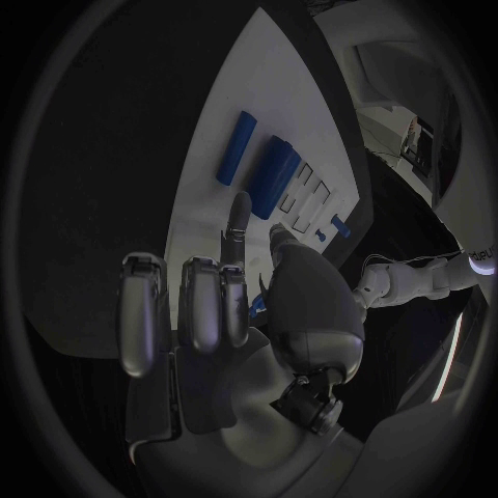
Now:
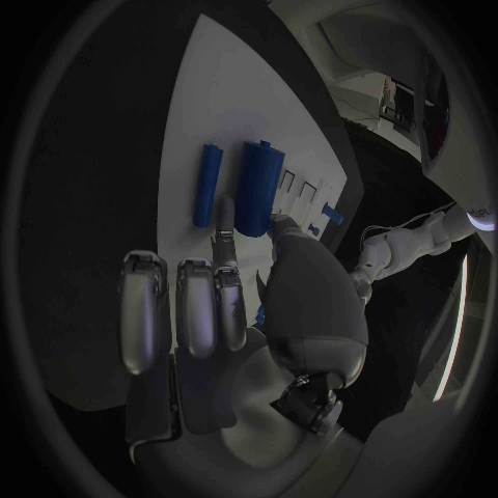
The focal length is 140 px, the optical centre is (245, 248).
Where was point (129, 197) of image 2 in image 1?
[164, 134]
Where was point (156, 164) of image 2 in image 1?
[196, 114]
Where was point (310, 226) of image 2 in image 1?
[318, 231]
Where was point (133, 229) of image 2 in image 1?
[159, 165]
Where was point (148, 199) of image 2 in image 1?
[182, 142]
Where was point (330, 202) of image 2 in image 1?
[340, 215]
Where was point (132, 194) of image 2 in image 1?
[168, 132]
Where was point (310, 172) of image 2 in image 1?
[327, 177]
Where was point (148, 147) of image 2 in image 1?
[194, 97]
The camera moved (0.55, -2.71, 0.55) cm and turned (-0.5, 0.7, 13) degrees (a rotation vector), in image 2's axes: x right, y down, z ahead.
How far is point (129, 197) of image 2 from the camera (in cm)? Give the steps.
In image 1: (164, 134)
Lens distortion: too large to triangulate
Estimated depth: about 7.9 cm
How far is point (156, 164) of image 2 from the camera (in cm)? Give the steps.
In image 1: (196, 114)
Lens distortion: too large to triangulate
Estimated depth: about 8.1 cm
